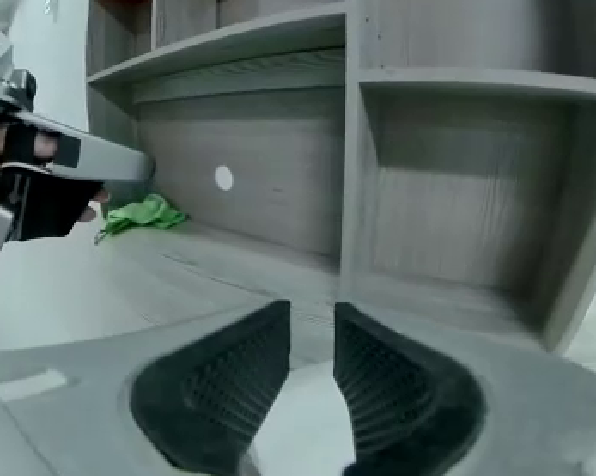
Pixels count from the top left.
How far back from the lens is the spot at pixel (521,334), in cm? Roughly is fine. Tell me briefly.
The spot at pixel (521,334) sits 25 cm from the camera.
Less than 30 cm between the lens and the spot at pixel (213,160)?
no
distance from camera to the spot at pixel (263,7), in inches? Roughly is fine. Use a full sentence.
The camera sees the spot at pixel (263,7) at a depth of 12 in.
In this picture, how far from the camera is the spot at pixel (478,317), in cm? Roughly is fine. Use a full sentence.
Along the camera's viewing axis, the spot at pixel (478,317) is 29 cm out.
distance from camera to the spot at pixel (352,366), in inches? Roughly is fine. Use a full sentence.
In camera coordinates, the spot at pixel (352,366) has a depth of 4 in.
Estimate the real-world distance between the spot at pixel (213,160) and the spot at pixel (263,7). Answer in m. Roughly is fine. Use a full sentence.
The straight-line distance between the spot at pixel (213,160) and the spot at pixel (263,7) is 0.30 m.
